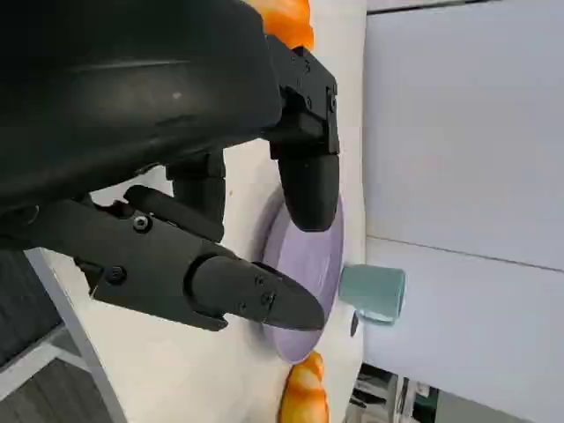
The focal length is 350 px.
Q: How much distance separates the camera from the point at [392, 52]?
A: Maybe 54.5 centimetres.
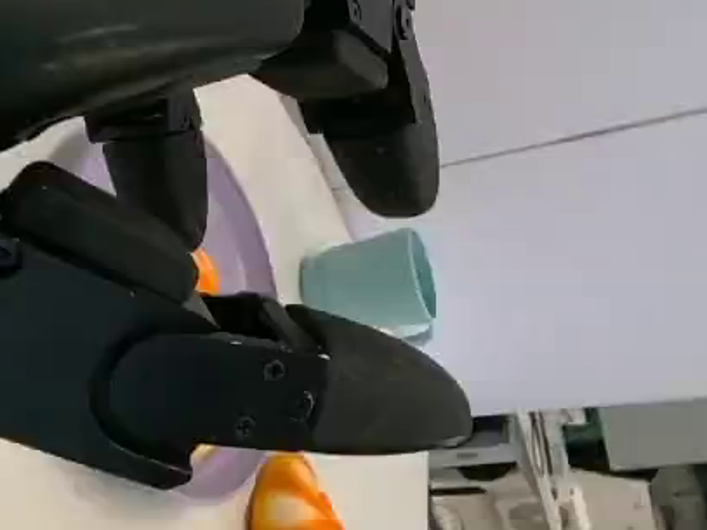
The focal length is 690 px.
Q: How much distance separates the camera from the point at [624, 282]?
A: Maybe 70.2 centimetres.
